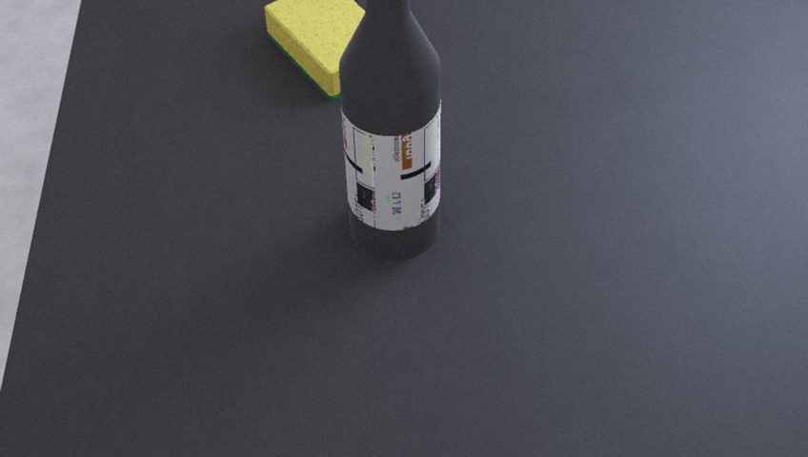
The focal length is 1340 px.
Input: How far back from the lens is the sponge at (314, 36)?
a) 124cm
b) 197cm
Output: a) 124cm
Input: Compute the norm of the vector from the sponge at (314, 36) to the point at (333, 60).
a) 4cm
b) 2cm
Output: a) 4cm
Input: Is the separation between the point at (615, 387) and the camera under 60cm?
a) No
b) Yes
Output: a) No
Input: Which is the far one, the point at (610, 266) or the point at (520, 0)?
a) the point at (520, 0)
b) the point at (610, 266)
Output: a) the point at (520, 0)
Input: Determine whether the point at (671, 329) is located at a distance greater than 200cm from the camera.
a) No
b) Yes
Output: a) No
